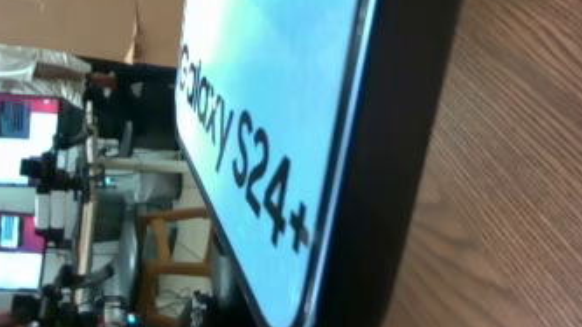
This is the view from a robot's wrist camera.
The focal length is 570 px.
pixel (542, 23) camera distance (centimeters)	26.5
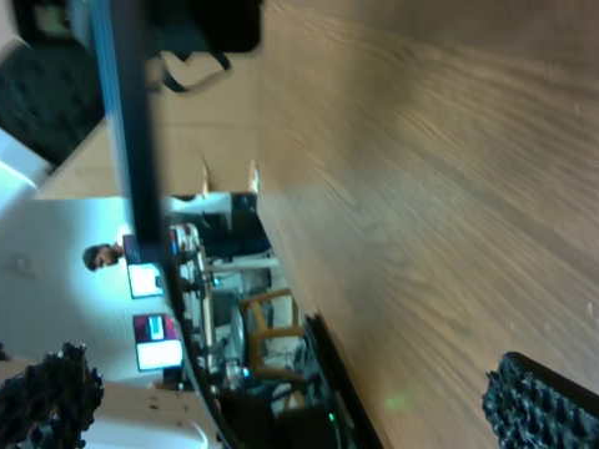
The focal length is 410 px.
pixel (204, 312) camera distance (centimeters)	274.6
